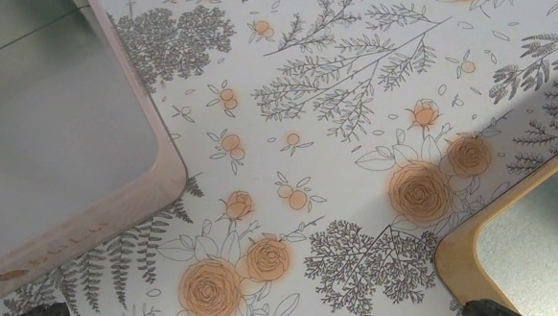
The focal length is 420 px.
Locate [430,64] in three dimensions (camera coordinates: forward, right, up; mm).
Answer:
(299, 106, 65)

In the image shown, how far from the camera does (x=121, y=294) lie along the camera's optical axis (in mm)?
256

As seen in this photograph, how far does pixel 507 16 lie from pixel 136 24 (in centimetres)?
27.5

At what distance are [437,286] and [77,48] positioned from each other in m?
0.31

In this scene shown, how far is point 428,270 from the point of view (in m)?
0.25

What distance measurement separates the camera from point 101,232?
25.4 cm

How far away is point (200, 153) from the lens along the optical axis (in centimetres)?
28.5

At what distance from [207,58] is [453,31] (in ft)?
0.58

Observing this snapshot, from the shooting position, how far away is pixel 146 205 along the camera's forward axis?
0.26 m

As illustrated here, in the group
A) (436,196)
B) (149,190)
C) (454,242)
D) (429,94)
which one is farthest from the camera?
(429,94)

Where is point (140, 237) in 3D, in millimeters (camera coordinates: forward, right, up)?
(267, -92, -53)

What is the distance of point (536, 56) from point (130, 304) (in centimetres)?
31.8

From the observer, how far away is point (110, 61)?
31.6 centimetres

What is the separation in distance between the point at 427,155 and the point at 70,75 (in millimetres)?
269

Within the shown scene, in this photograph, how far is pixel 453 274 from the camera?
0.23m

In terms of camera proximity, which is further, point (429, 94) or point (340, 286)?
point (429, 94)

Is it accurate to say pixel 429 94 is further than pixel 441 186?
Yes

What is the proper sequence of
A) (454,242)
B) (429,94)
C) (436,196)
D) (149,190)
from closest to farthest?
(454,242), (149,190), (436,196), (429,94)

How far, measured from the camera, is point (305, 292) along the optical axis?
25.1cm

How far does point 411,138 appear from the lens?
28.1 cm

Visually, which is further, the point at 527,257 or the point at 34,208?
the point at 34,208

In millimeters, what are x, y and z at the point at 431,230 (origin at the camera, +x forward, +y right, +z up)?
(260, 94, -45)

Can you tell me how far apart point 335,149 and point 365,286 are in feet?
0.29
